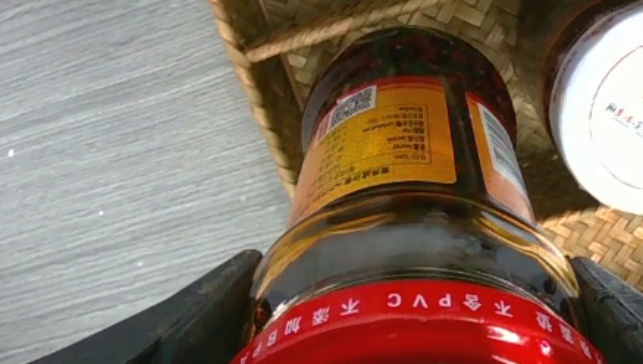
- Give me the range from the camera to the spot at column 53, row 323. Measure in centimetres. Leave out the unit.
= 34.3
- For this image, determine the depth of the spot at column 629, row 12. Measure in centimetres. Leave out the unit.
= 15.5
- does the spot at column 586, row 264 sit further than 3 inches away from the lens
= Yep
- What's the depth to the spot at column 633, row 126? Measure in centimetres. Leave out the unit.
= 16.3
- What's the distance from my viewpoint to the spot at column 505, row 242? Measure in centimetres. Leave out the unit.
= 10.3
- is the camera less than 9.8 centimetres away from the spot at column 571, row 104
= Nope
